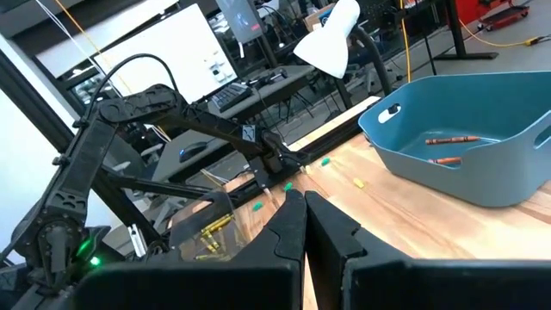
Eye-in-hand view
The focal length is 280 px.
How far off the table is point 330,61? Its height is 8.6 inches.
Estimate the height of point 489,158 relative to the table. Its height is 4.0 inches.
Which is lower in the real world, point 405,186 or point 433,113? Point 405,186 is lower.
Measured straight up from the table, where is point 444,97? It's 3.2 inches up.
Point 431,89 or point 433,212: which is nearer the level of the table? Point 433,212 is lower.
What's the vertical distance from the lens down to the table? The camera is at 13.4 inches.
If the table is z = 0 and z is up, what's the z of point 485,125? It's 1.1 inches up.
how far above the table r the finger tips The tips are 11.0 inches up.
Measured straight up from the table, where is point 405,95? It's 4.1 inches up.
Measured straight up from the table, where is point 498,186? It's 1.9 inches up.
